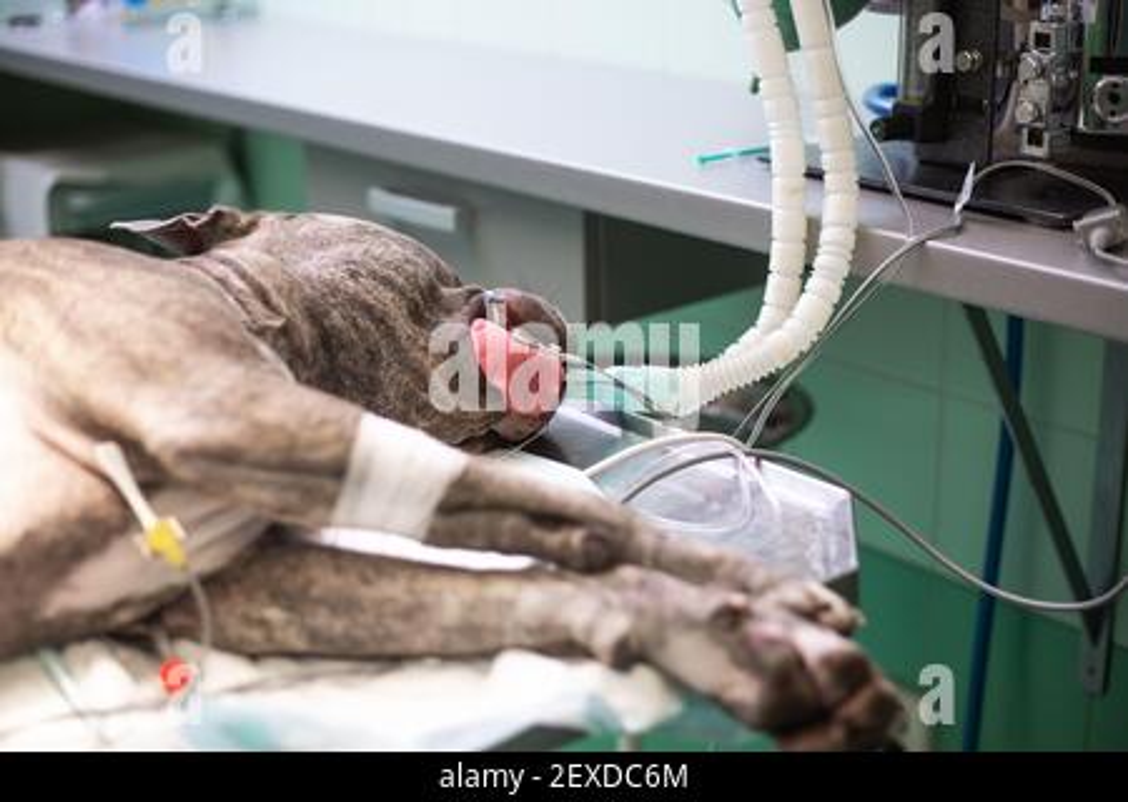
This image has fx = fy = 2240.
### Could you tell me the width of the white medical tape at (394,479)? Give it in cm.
The white medical tape at (394,479) measures 7.9 centimeters across.

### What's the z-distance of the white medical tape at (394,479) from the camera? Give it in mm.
The white medical tape at (394,479) lies at roughly 1505 millimeters from the camera.

